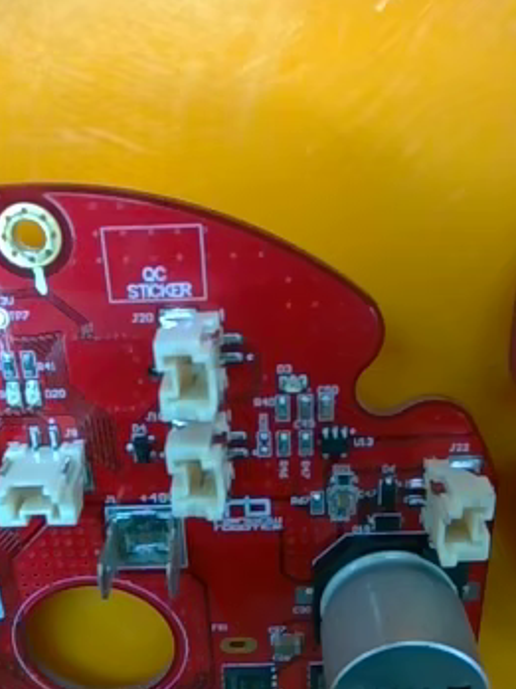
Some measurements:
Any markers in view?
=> No.
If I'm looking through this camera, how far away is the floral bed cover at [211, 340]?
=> No floral bed cover in view, so I can't say.
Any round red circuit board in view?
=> Yes.
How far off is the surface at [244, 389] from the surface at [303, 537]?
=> About 0.020 m.
